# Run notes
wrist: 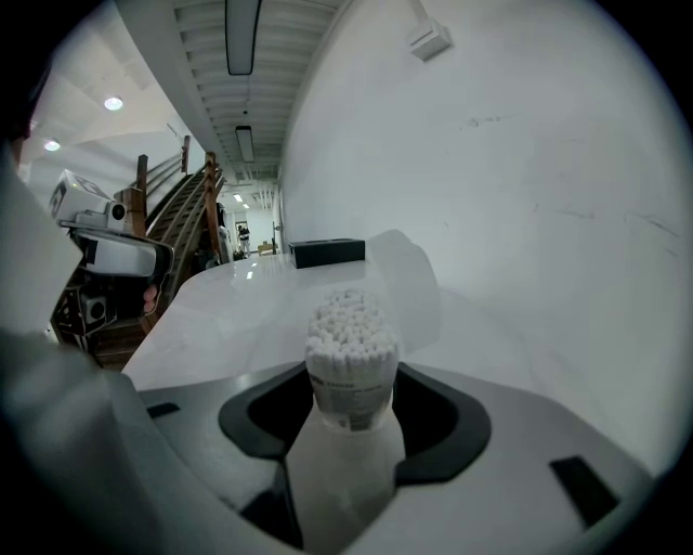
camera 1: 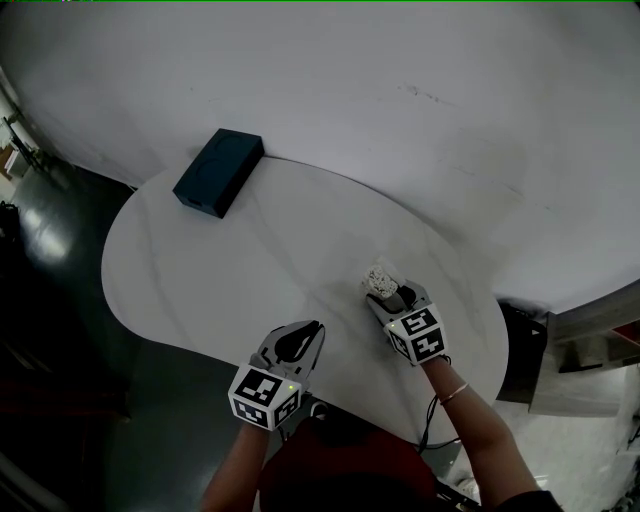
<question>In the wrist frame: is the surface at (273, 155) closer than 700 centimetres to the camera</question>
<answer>Yes.</answer>
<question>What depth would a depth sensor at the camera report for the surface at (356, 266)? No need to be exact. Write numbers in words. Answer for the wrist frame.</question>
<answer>Forty-nine centimetres.</answer>
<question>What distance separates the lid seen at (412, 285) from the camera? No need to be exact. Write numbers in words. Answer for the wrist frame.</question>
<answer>Thirty-three centimetres.</answer>
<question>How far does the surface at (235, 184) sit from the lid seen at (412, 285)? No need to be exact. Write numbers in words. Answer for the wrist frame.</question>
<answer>Four hundred fifty-five centimetres.</answer>
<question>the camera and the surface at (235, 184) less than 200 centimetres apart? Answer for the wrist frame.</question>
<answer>No.</answer>
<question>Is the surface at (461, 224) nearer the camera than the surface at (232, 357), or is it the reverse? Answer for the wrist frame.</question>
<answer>The surface at (232, 357).</answer>
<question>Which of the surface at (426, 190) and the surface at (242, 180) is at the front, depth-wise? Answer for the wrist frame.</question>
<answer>The surface at (426, 190).</answer>
